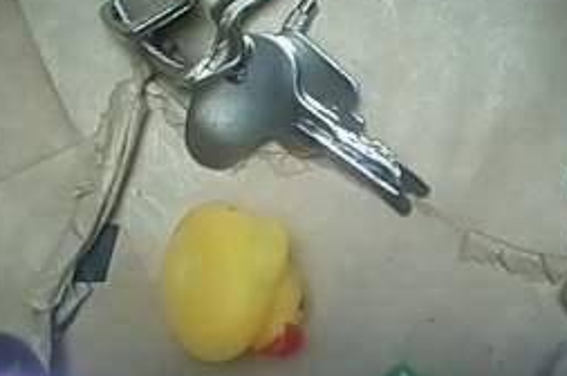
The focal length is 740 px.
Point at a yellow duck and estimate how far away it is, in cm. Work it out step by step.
Location: (234, 294)
Opposite edges: (228, 204), (234, 356)
Size in pixels = sqrt((234 - 228)**2 + (356 - 204)**2) = 152 px
Real size ~ 3.1 cm
Distance = focal length * real size / size in pixels = 740 * 3.1 / 152 = 15.1 cm
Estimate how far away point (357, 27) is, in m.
0.173
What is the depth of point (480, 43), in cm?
17.0
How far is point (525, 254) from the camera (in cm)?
16.5
